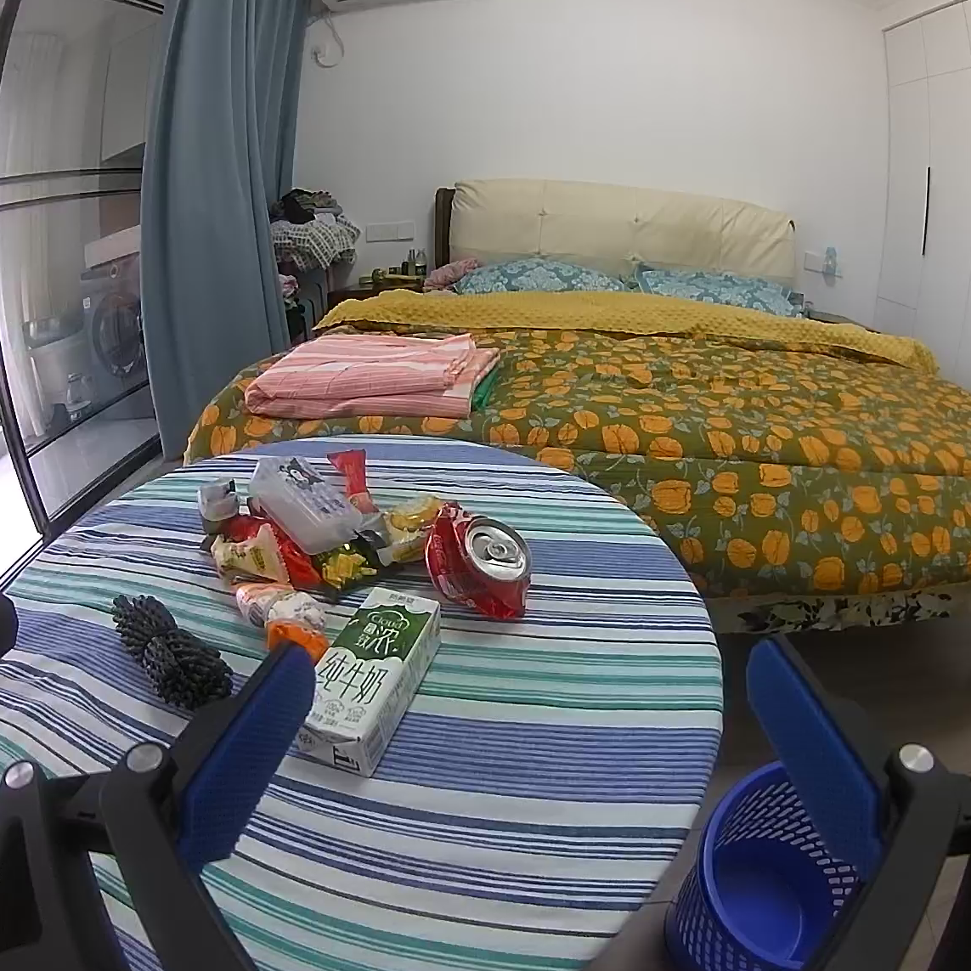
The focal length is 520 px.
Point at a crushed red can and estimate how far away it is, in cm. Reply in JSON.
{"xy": [482, 565], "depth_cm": 34.6}
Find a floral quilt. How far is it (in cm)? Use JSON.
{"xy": [783, 426], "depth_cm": 71.0}
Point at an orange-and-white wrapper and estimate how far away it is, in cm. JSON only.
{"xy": [282, 613], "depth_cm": 32.0}
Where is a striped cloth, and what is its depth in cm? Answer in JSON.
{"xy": [528, 791], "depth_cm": 24.8}
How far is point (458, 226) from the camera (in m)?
2.180
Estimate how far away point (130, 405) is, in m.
1.649
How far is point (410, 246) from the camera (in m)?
2.375
